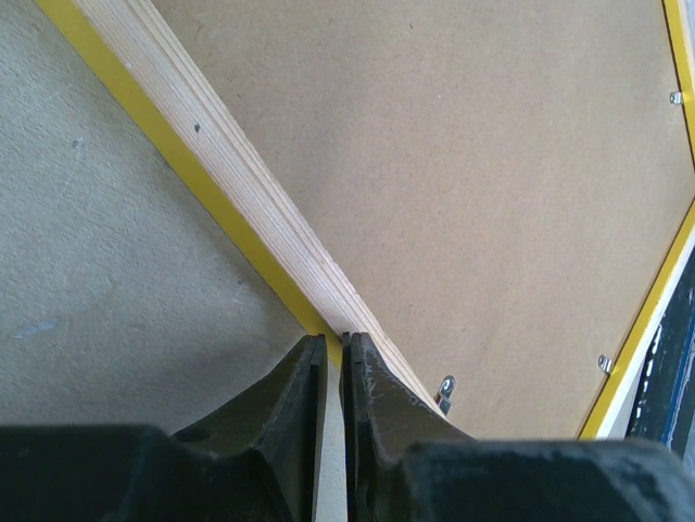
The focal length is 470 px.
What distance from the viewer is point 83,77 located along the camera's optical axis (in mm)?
117

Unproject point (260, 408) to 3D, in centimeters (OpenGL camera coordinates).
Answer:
(-1.6, -2.7, -8.6)

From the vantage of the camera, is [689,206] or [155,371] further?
[689,206]

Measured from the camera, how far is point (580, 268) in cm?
25.6

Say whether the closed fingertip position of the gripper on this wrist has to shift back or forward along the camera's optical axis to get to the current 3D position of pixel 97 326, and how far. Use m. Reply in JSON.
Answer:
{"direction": "back", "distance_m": 0.025}

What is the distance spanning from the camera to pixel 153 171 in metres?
0.13

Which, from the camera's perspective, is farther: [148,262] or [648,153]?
[648,153]

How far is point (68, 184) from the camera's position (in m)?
0.12

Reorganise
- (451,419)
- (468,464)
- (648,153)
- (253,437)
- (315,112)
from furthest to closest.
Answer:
(648,153) > (451,419) > (315,112) > (253,437) > (468,464)

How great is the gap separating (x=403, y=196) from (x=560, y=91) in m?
0.12

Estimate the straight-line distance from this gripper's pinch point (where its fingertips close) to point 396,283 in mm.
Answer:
38

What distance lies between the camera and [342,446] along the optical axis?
0.17 meters

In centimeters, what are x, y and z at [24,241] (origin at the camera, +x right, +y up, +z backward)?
(-7.7, 0.5, -11.3)

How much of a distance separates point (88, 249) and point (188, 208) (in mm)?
28

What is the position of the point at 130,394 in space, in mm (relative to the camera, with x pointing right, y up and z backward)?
(-60, -37, -129)

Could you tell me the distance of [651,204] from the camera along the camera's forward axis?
307 millimetres

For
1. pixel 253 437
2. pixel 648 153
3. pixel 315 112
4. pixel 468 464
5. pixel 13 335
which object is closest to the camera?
pixel 468 464

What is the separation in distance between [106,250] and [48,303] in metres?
0.02

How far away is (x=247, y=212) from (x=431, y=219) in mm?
84

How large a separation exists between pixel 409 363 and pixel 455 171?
0.262 feet

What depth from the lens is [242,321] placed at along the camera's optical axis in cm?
14.7

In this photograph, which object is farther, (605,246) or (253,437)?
(605,246)

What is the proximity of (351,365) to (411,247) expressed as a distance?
2.91 inches

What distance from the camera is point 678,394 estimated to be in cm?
38.1

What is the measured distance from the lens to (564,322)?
25.0cm

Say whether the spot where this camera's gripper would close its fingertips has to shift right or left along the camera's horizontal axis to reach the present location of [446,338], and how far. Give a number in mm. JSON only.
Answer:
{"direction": "right", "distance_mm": 45}

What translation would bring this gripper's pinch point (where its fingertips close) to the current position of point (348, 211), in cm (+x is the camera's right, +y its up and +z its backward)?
(0.4, 4.3, -1.0)
